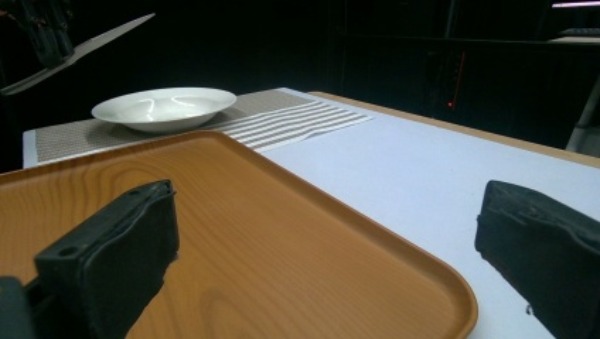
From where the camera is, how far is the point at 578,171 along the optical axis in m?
0.34

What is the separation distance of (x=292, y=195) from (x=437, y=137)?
270mm

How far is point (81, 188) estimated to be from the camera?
30.4cm

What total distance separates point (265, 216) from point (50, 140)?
1.234ft

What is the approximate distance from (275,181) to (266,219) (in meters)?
0.07

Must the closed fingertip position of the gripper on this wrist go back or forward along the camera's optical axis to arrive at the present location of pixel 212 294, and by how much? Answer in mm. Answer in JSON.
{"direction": "forward", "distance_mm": 73}

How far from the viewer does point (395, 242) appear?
215 millimetres

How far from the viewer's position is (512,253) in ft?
0.24

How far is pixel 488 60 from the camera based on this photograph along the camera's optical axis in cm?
134.2

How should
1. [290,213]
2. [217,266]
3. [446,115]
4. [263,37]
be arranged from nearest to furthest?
[217,266] → [290,213] → [263,37] → [446,115]

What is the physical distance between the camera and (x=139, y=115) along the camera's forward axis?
0.52m

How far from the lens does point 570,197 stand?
29.3 centimetres

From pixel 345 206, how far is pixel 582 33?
4.946 feet

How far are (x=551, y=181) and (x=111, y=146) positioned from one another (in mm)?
532

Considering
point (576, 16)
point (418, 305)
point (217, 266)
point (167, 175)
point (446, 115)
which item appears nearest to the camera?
point (418, 305)

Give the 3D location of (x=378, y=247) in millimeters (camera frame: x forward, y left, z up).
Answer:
(222, -57, -57)

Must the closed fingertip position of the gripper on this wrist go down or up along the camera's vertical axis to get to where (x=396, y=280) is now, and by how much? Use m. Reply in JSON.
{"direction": "down", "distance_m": 0.065}

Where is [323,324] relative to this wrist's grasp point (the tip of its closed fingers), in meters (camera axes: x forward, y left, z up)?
(0.055, -0.004, -0.079)

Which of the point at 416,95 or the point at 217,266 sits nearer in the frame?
the point at 217,266

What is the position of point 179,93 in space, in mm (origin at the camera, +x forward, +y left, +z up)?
(575, 226, 141)

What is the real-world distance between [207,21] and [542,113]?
52.23 inches

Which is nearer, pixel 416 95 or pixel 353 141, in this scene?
pixel 353 141

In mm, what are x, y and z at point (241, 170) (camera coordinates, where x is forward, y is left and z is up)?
(340, 64, -1)

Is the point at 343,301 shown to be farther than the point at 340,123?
No

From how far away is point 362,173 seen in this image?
342 millimetres

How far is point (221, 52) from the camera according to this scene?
0.88 m

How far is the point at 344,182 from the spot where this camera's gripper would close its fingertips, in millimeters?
212
